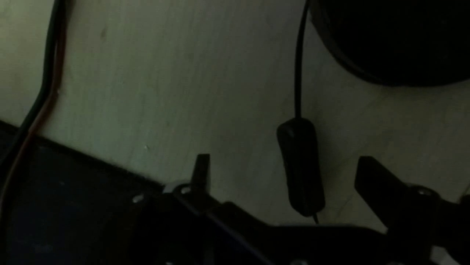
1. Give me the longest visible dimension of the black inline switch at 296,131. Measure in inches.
2.3 inches or so.
